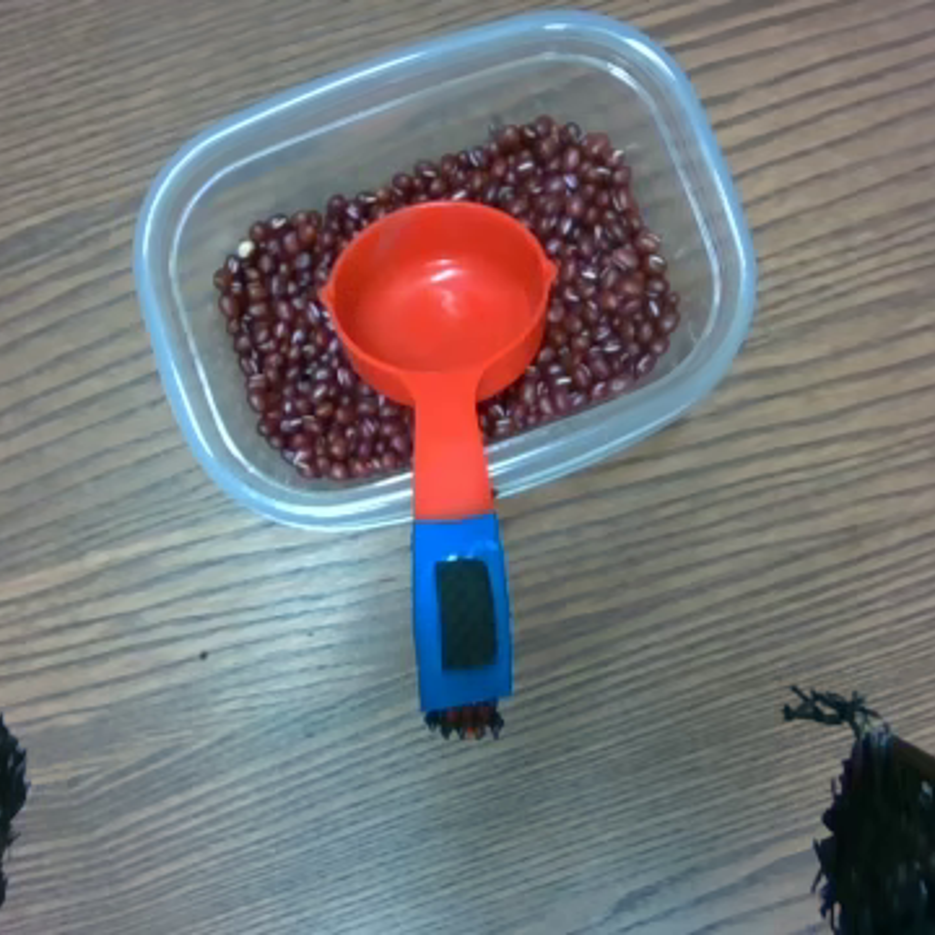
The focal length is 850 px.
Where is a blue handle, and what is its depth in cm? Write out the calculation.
Position in the image: (461, 593)
Edges: (462, 520), (462, 705)
Span in the image = 705 - 520 = 185 px
Physical span ≈ 4.4 cm
Depth = focal length * physical span / span in the image = 850 * 4.4 / 185 = 20.2 cm
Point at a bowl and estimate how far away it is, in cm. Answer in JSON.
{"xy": [572, 66], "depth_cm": 23.5}
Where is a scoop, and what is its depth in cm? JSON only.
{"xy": [437, 284], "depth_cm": 26.8}
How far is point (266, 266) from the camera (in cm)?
26.4
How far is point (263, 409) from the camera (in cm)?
25.7
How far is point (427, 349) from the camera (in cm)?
25.6
